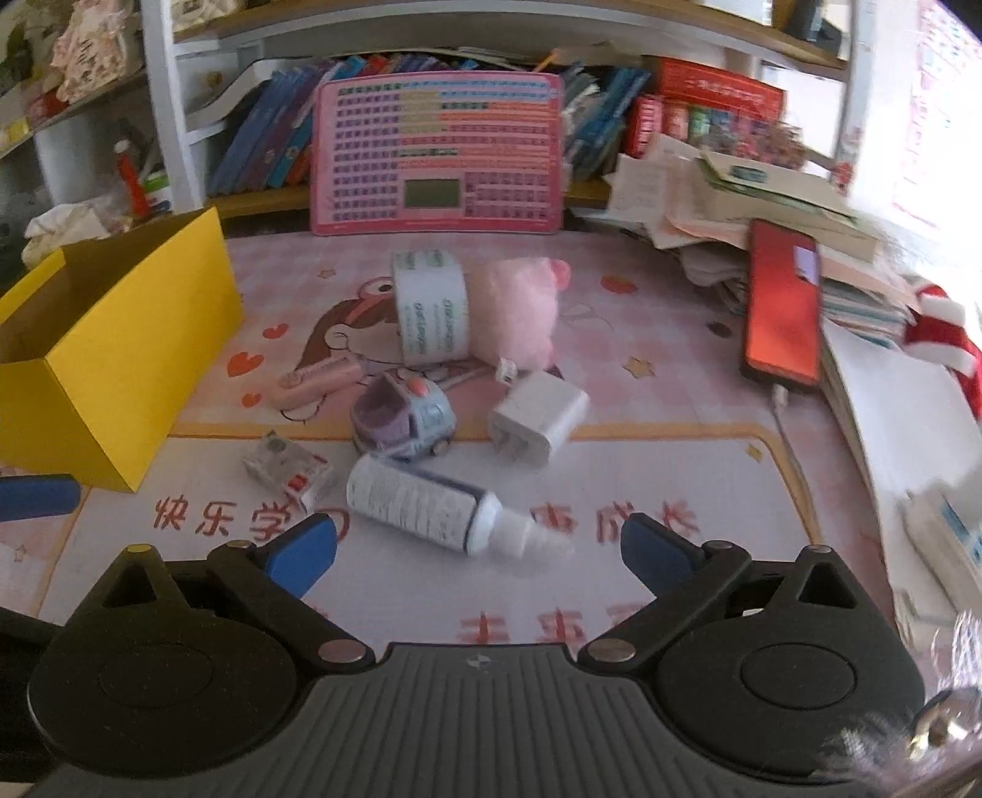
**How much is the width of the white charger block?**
2 in

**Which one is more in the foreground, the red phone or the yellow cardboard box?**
the yellow cardboard box

